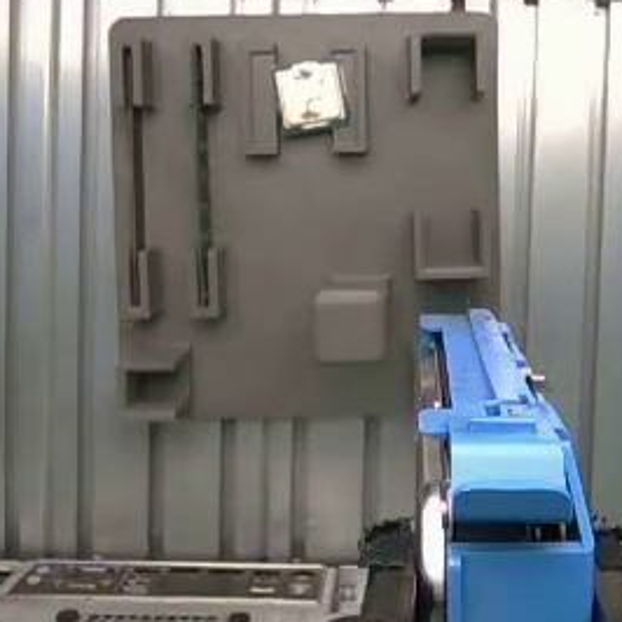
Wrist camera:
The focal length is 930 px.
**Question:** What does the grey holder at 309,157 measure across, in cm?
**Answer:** 20.4

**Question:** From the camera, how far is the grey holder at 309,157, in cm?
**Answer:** 49.8

